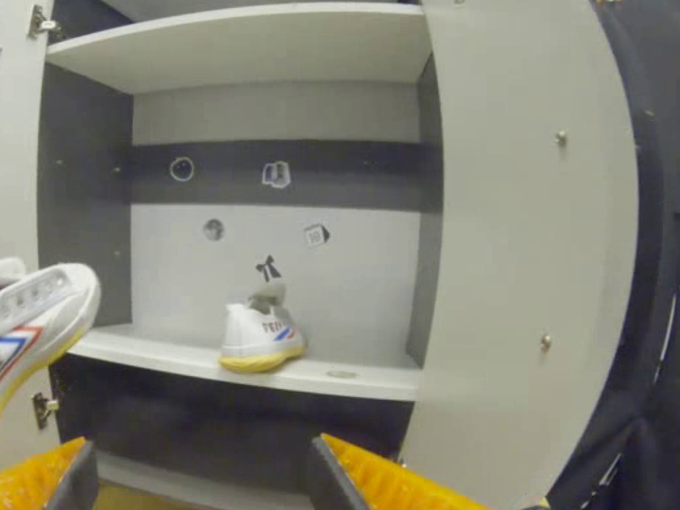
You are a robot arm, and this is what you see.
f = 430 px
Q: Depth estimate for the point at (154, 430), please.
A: 56.4 centimeters.
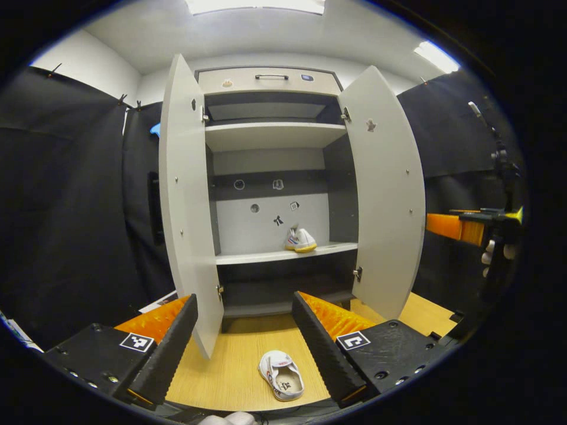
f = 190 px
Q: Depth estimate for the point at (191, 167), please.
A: 34.0 centimeters.
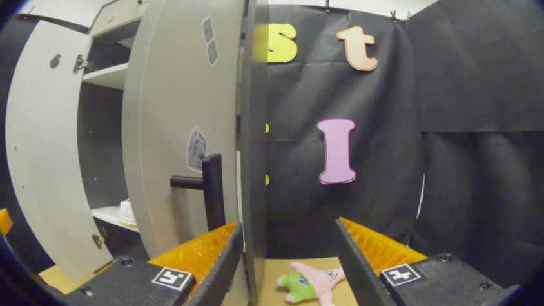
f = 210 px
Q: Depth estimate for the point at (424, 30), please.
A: 58.3 centimeters.
